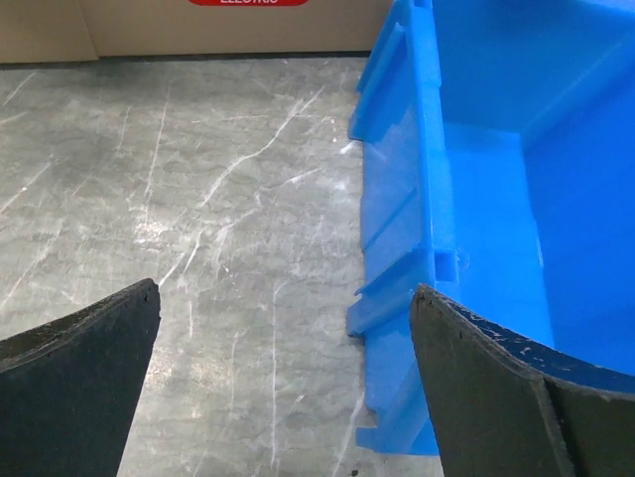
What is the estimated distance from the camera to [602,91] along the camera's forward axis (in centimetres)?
26.6

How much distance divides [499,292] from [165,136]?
241mm

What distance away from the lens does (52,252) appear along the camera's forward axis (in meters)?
0.233

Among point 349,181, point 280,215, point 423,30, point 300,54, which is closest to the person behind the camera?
point 423,30

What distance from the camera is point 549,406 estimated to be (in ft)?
0.220

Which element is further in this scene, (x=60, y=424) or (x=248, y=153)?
(x=248, y=153)

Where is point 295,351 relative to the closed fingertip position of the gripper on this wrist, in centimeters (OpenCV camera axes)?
(-0.1, 4.6, 9.4)

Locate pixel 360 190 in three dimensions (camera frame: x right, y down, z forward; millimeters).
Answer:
(29, -32, 292)

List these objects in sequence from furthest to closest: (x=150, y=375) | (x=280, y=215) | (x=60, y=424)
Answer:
(x=280, y=215) > (x=150, y=375) > (x=60, y=424)

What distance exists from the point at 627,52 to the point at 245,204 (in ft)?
0.790

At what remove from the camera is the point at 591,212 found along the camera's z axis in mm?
263

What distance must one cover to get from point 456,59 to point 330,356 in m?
0.200

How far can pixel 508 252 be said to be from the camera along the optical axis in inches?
11.71

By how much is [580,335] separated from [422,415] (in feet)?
0.487

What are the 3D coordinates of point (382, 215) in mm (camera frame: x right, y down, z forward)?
(35, -13, 236)

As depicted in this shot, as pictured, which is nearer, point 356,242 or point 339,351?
point 339,351

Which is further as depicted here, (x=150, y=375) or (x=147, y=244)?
(x=147, y=244)

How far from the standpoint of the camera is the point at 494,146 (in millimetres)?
330

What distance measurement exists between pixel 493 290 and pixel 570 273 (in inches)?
1.83

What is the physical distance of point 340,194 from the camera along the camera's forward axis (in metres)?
0.287

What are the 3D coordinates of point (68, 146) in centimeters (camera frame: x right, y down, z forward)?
(-15.4, -5.7, 25.8)

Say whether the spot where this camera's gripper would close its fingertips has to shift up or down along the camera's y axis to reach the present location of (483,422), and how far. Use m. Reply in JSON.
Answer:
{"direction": "down", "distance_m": 0.020}

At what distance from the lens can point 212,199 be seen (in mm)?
266

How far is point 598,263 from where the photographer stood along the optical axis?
0.830ft

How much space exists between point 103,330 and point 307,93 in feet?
0.812

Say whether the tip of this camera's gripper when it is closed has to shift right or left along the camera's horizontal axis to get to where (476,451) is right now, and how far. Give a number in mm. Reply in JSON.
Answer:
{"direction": "right", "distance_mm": 46}

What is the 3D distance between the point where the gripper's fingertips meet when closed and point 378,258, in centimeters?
10.3
